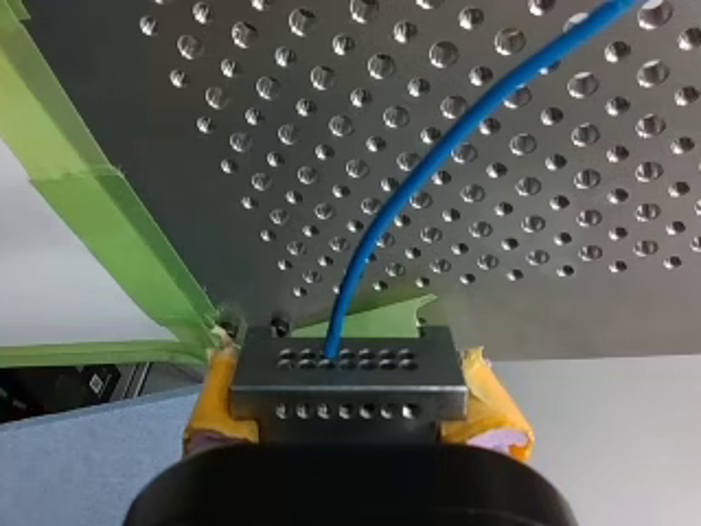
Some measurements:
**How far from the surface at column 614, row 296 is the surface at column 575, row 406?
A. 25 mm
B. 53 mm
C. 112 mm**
C.

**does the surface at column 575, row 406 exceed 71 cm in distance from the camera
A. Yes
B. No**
B.

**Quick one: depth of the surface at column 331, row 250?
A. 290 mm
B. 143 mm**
A.

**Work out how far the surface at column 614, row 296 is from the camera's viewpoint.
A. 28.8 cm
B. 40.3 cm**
A.

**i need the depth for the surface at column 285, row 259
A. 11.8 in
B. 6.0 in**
A.

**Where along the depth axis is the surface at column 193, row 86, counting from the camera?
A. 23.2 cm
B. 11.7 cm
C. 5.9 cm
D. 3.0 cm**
A.

